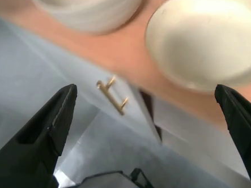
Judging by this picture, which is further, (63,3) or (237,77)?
(63,3)

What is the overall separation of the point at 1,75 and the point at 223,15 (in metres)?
0.599

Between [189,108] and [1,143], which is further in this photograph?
[1,143]

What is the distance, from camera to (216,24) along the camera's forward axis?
21.7 cm

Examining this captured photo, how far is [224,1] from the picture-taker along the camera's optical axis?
20.7 centimetres

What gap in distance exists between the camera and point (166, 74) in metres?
0.192

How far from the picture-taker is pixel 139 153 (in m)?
0.947

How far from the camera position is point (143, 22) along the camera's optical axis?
0.838 ft

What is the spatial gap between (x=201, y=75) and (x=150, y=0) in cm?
14.5

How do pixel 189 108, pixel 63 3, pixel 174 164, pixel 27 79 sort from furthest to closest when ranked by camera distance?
1. pixel 174 164
2. pixel 27 79
3. pixel 63 3
4. pixel 189 108

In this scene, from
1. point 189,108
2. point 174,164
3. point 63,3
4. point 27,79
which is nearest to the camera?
point 189,108

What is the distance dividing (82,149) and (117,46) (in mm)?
914

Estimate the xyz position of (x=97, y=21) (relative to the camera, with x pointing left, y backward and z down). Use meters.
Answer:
(0.031, -0.208, -0.081)

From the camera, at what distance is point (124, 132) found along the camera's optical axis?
101.2cm

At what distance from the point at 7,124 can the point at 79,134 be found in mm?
427

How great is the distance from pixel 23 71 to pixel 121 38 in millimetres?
483

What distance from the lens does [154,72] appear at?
21.5cm

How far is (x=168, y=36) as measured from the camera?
0.733 feet

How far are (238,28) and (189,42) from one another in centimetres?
5.7

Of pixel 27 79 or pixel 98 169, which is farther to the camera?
pixel 98 169

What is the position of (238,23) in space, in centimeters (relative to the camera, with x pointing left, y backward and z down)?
(-13.0, -20.7, -8.1)

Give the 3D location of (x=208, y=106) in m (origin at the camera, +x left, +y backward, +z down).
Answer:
(-0.083, -0.182, 0.013)

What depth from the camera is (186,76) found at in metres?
0.202
